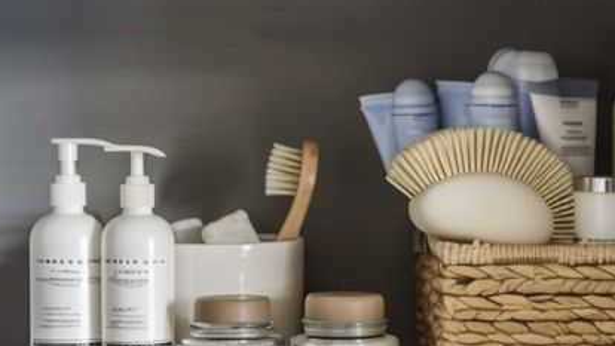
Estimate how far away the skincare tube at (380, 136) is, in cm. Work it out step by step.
Edge pixels: (378, 93), (386, 173)
Actual size across the line of sight ≈ 6.6 cm
Size in pixels = √((386 − 378)² + (173 − 93)²) = 80 px
Focal length ≈ 1700 px
Distance = focal length × actual size ÷ size in pixels = 1700 × 6.6 ÷ 80 = 140.2 cm
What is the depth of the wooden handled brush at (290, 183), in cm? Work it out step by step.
Edge pixels: (305, 141), (292, 241)
Actual size across the line of sight ≈ 8.6 cm
Size in pixels = √((305 − 292)² + (241 − 141)²) = 101 px
Distance = focal length × actual size ÷ size in pixels = 1700 × 8.6 ÷ 101 = 144.8 cm
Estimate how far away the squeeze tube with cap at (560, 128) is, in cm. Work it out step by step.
Edge pixels: (574, 78), (574, 178)
Actual size across the line of sight ≈ 8.2 cm
Size in pixels = 178 − 78 = 100 px
Distance = focal length × actual size ÷ size in pixels = 1700 × 8.2 ÷ 100 = 139.4 cm
